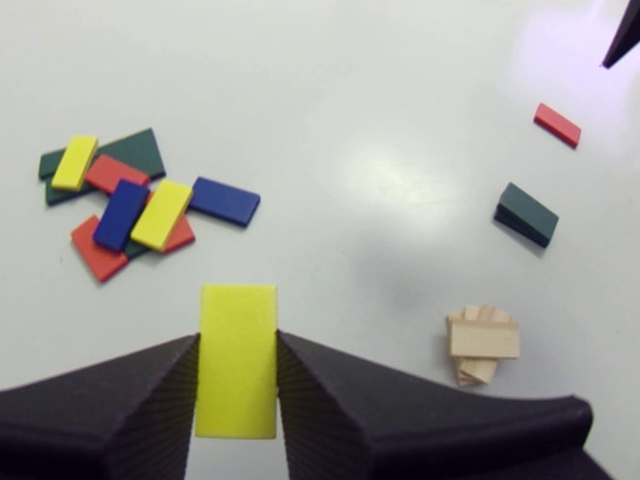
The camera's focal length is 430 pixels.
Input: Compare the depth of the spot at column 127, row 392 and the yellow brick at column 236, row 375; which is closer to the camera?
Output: The spot at column 127, row 392
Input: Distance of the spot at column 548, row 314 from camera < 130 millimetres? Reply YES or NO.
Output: NO
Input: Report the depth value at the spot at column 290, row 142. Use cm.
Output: Roughly 28.0 centimetres
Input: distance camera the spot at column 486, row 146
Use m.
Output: Roughly 0.289 metres
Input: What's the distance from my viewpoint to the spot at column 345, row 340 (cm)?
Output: Roughly 22.3 centimetres
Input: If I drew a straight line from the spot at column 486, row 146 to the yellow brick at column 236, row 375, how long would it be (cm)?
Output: Roughly 24.3 centimetres
